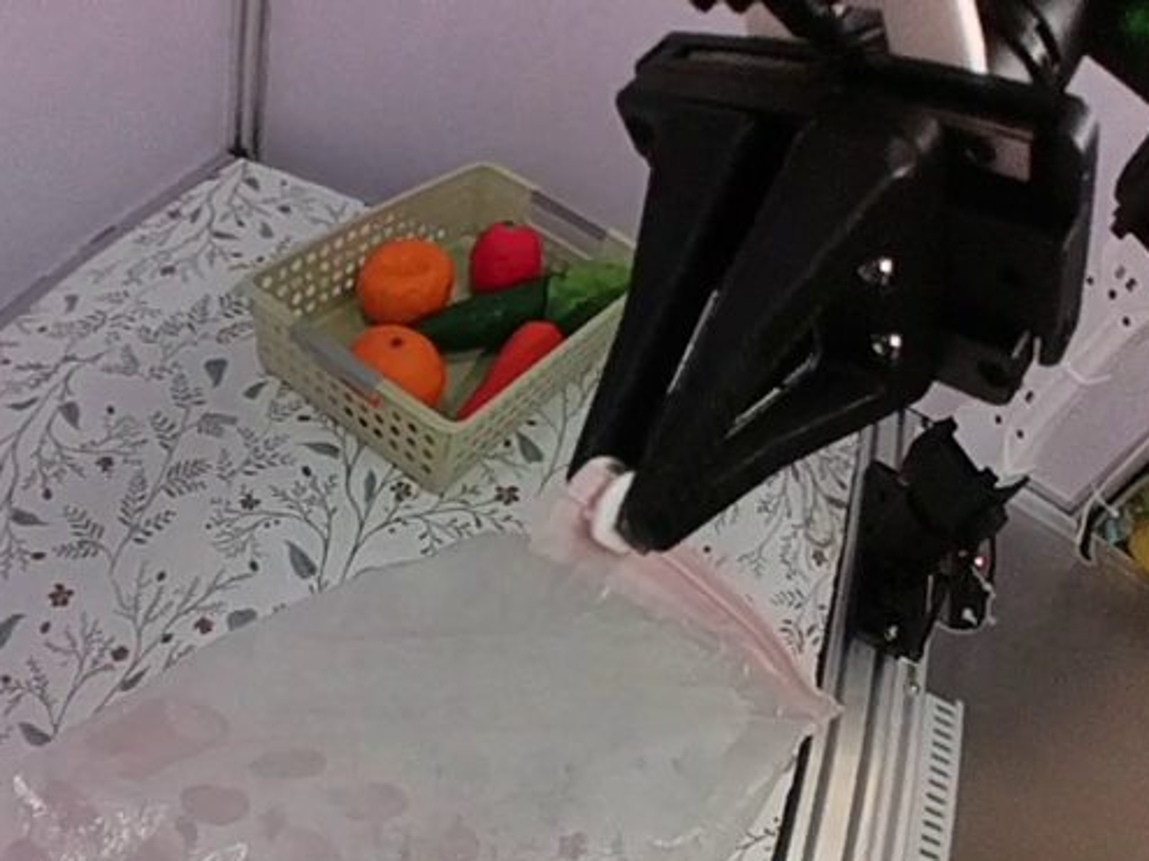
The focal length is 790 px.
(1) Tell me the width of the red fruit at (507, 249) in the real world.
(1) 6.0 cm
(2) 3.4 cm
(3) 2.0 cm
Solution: (1) 6.0 cm
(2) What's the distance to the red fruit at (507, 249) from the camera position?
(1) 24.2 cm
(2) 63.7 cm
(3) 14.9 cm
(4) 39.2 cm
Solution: (2) 63.7 cm
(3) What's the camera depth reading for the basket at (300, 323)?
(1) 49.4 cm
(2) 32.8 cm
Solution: (1) 49.4 cm
